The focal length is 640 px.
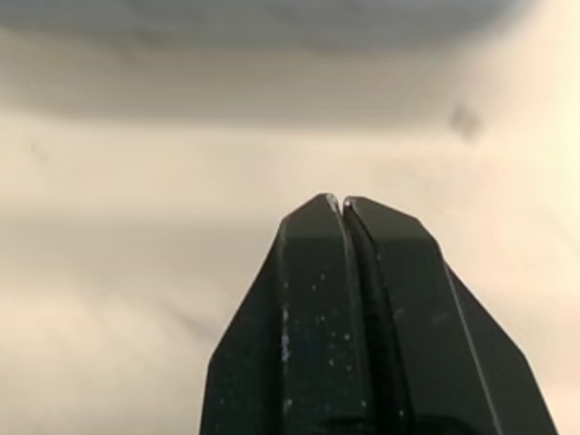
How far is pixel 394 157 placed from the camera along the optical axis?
0.144m

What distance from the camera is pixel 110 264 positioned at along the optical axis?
14.2 centimetres

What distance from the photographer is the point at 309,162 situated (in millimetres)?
142

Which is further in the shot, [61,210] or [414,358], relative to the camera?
[61,210]

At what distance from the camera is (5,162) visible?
13.9 centimetres

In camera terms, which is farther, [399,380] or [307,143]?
[307,143]

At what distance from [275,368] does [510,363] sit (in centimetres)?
2.3

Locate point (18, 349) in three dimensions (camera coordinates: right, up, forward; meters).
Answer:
(-0.059, -0.028, 0.141)

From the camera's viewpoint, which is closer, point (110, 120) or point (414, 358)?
point (414, 358)

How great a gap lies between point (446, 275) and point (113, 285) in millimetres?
90

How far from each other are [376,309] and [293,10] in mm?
64

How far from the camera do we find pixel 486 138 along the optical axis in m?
0.146

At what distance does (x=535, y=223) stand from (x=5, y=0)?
12.1 cm

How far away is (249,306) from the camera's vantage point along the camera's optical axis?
0.071 meters

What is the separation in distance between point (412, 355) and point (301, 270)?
0.62 inches

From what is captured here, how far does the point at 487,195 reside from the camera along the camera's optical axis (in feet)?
0.483

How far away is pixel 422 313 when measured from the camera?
67 mm

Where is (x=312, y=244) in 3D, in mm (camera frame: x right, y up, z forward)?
(3, -3, 75)

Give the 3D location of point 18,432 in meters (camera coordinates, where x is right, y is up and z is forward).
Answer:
(-0.058, -0.046, 0.141)

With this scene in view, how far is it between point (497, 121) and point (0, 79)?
11.1 centimetres

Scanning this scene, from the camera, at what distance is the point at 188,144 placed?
14.0cm
